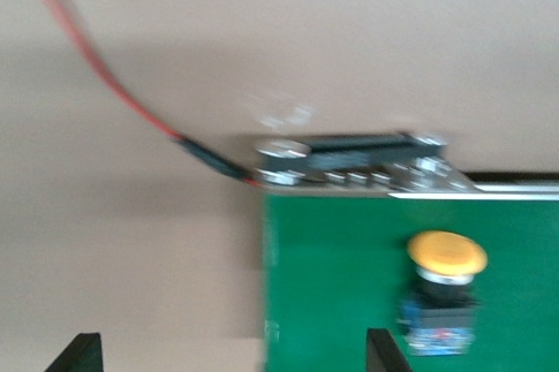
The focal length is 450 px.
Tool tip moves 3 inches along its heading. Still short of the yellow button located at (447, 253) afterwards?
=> Yes.
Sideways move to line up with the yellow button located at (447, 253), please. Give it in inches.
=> Right: 4.8 inches.
